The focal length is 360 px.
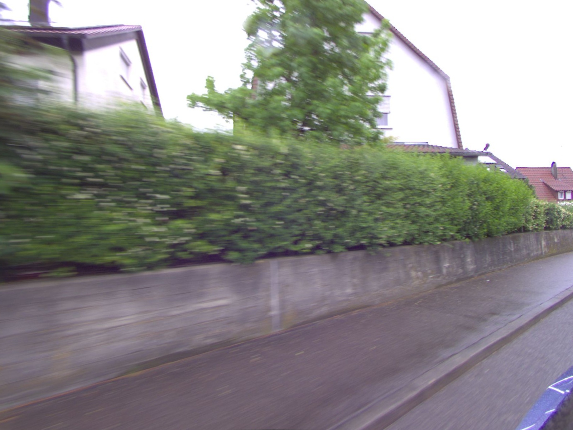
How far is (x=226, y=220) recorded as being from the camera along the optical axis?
12.6 feet

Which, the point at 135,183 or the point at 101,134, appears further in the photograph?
the point at 135,183

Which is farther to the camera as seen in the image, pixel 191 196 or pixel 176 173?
pixel 191 196

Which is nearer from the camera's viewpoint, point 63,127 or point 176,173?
point 63,127

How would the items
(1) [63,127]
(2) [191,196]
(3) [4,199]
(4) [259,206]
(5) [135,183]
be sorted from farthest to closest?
(4) [259,206]
(2) [191,196]
(5) [135,183]
(1) [63,127]
(3) [4,199]

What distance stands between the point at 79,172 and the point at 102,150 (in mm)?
269

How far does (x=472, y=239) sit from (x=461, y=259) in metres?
0.73

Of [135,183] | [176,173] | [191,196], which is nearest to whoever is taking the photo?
[135,183]

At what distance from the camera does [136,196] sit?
3.19 m

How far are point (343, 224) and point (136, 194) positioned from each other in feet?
9.57

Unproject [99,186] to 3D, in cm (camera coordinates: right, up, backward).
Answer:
(-160, 24, -298)

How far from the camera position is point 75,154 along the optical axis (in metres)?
2.84

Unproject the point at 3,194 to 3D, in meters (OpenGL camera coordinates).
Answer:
(-2.13, 0.15, -2.60)

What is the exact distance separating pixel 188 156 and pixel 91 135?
2.90 feet

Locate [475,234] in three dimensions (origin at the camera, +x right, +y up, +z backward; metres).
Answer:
(4.40, -0.44, -8.44)

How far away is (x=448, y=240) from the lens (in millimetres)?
7511

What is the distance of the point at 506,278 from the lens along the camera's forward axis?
8.06 metres

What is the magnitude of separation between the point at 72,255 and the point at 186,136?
1.47 m

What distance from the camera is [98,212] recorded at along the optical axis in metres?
2.93

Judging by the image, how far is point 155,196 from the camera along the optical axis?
328 cm

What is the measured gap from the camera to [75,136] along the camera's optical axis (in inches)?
112

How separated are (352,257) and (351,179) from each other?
43.4 inches

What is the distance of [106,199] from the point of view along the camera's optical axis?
3025 mm
